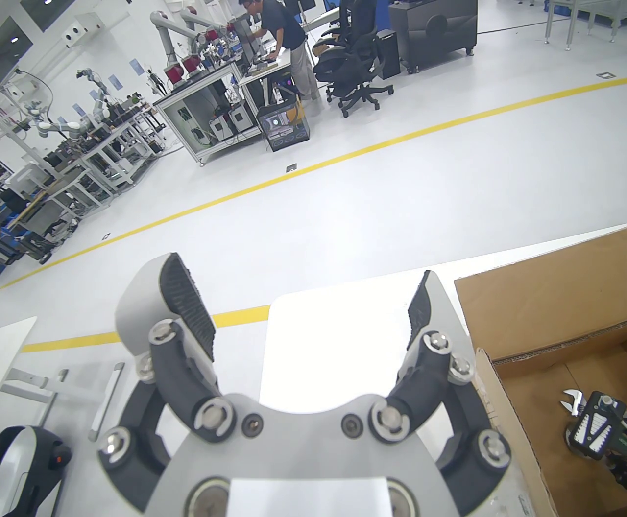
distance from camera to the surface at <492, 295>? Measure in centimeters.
30.2 cm

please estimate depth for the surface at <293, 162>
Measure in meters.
2.450 m

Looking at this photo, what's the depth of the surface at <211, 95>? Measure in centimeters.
302.0 cm

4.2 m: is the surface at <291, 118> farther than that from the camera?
No

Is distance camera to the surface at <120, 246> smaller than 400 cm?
Yes

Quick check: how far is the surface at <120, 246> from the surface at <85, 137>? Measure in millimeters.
2758 mm

